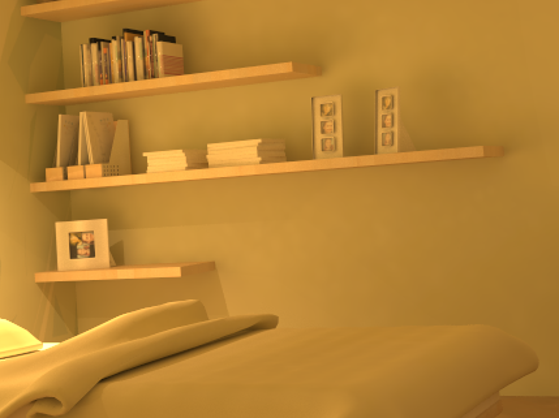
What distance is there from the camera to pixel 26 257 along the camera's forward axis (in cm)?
515

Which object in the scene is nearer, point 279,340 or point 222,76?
point 279,340

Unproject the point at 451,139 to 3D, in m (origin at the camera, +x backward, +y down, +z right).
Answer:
(-4.65, -0.28, 0.69)

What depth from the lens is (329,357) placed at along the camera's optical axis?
9.84 ft

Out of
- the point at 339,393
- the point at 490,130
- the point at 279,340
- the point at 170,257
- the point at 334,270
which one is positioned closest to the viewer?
the point at 339,393

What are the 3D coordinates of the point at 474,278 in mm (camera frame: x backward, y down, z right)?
(-4638, 272, 778)

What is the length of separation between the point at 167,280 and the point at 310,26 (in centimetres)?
132

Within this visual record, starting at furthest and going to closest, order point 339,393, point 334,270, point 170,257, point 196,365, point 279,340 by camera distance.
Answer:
point 170,257, point 334,270, point 279,340, point 196,365, point 339,393

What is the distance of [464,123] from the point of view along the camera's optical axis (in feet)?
15.2

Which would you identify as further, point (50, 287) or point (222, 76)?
point (50, 287)

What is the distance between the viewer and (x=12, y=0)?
5132 mm

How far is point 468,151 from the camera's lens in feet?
14.2

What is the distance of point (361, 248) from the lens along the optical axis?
484 cm

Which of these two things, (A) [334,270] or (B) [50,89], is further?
(B) [50,89]

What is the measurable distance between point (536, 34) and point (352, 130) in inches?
33.9

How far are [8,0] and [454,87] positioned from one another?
2.02m

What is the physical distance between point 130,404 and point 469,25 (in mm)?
2486

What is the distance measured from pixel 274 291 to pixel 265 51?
3.40 feet

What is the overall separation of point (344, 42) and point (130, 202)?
127 cm

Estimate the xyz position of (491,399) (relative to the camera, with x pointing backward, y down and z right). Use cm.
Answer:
(-336, 54, 61)

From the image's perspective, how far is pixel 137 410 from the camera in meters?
2.70

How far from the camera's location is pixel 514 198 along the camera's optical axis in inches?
179

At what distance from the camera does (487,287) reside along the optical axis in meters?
4.62
